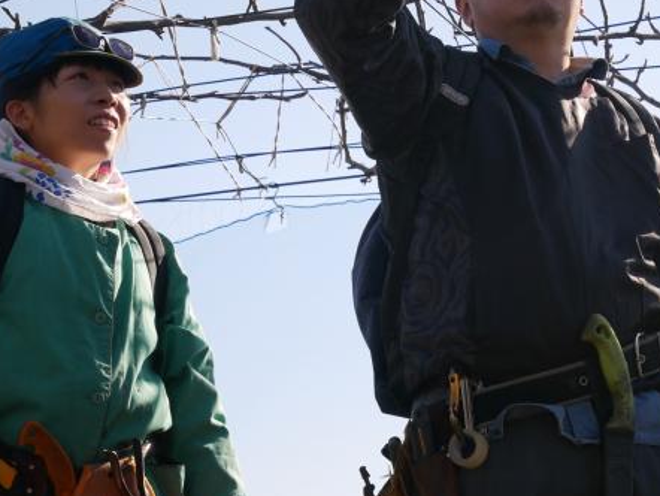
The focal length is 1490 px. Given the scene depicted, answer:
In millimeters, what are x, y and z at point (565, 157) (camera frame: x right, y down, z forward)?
(428, -164, 2695)

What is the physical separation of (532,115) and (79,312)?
3.17 ft

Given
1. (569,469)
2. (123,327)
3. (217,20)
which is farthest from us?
(217,20)

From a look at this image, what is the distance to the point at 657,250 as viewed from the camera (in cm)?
273

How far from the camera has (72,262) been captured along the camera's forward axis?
3008 mm

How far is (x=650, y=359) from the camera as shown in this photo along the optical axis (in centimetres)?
262

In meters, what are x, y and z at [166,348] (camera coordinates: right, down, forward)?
(-0.35, 0.22, 3.21)

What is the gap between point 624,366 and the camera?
2.49 m

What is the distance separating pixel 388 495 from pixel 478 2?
99cm

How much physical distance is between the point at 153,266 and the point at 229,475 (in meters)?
0.48

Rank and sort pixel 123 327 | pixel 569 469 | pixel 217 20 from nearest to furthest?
pixel 569 469 → pixel 123 327 → pixel 217 20

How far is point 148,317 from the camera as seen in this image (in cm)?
313

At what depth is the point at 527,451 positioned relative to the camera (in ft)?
8.08

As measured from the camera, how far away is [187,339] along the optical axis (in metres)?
3.22

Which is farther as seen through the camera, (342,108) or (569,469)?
(342,108)

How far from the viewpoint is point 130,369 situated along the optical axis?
2.99m

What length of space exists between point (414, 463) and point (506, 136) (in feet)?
1.98

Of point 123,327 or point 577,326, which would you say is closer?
point 577,326

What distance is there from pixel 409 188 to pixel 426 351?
32cm

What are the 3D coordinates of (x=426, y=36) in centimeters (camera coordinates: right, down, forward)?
(18, -40, 277)

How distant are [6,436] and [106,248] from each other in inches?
18.6

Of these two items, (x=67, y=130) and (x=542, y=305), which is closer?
(x=542, y=305)

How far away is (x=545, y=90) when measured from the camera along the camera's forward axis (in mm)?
2798
